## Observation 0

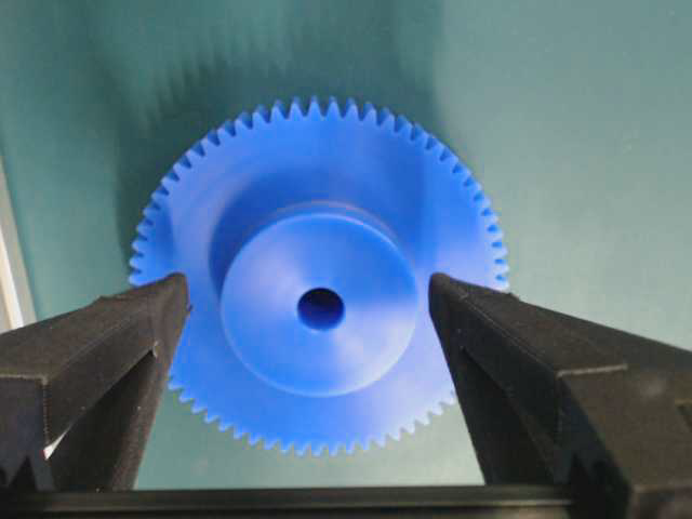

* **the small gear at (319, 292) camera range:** 18.8 cm
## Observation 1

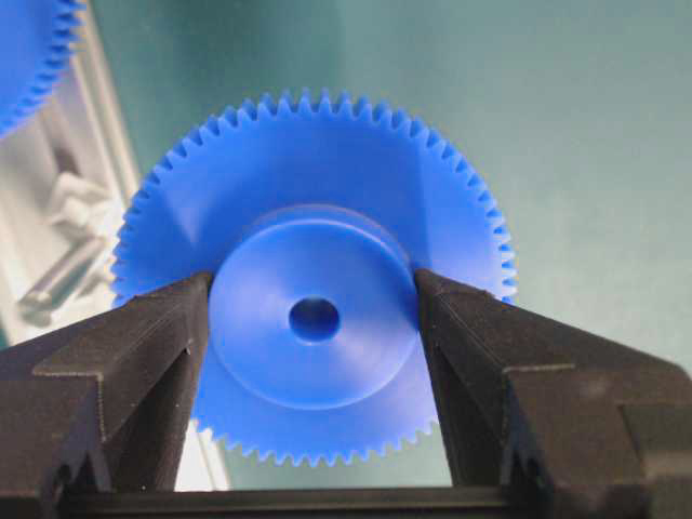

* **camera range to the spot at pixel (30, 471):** 7.5 cm
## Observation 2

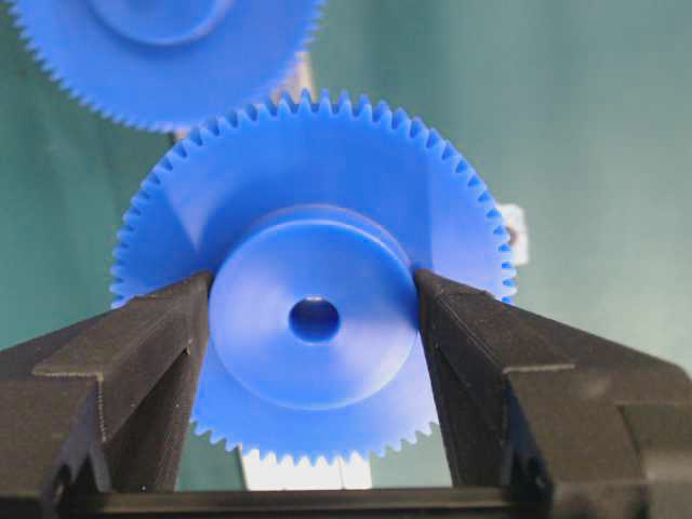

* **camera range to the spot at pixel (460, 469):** 12.5 cm
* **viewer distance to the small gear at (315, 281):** 15.4 cm
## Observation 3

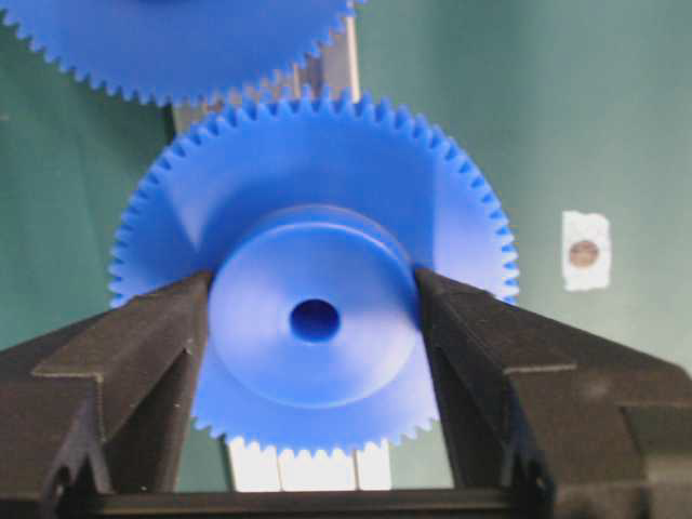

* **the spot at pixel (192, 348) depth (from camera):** 14.5 cm
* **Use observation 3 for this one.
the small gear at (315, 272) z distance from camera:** 15.0 cm
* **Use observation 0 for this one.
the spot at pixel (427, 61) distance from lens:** 18.2 cm
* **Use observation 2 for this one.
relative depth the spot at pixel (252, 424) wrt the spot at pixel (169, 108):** -9.2 cm
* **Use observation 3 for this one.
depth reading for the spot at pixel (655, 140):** 25.1 cm
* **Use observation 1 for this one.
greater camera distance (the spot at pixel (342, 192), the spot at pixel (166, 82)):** The spot at pixel (166, 82)
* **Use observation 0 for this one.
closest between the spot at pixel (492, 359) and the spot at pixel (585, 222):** The spot at pixel (492, 359)
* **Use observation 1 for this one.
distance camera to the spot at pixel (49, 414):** 8.8 cm
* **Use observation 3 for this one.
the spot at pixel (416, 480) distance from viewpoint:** 30.5 cm
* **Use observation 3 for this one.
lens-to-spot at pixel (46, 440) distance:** 8.6 cm
